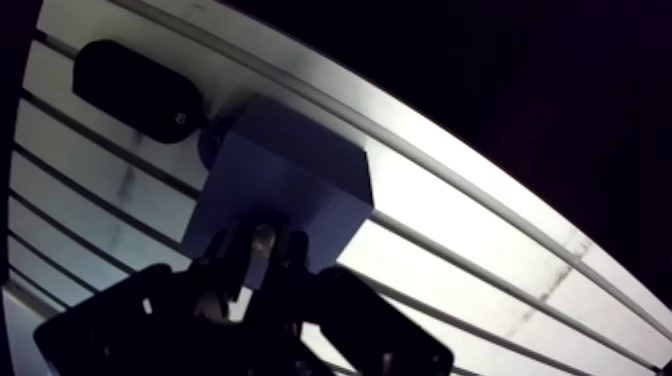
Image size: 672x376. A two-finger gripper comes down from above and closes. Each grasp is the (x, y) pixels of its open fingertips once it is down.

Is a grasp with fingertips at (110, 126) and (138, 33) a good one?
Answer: Yes

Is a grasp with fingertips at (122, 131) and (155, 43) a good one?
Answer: Yes

